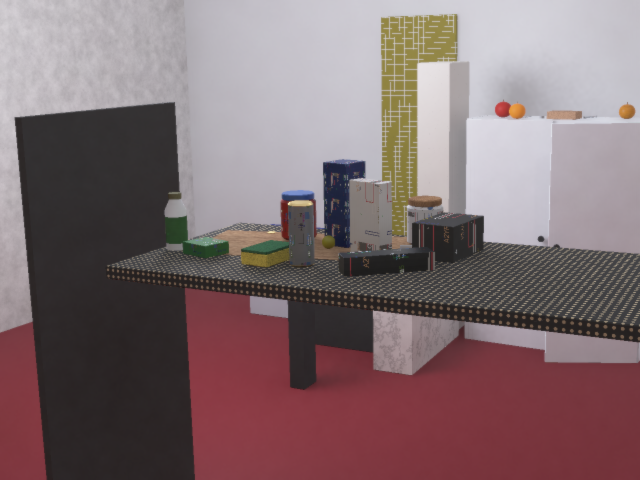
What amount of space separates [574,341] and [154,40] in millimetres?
2854

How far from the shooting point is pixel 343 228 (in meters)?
2.061

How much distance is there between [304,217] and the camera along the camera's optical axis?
6.140 ft

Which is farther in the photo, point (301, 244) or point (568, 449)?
point (568, 449)

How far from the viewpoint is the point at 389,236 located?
1953 millimetres

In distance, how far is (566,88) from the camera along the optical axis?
4312 mm

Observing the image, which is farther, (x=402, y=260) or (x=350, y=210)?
(x=350, y=210)

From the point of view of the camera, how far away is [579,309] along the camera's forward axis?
5.096 feet

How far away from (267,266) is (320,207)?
323.1 cm

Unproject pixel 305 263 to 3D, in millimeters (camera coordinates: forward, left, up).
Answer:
(1891, 30, -49)

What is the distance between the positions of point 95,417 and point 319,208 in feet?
9.777

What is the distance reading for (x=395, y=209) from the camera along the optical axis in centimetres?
483.7

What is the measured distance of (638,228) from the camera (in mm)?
3623

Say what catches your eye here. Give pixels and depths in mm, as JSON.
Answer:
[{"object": "can", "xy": [301, 233], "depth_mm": 1877}]

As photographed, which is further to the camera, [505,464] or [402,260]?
[505,464]

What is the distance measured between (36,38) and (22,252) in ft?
3.384

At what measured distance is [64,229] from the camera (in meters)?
2.110

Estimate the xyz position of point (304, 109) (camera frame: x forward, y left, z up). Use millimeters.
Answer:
(5049, 86, 721)
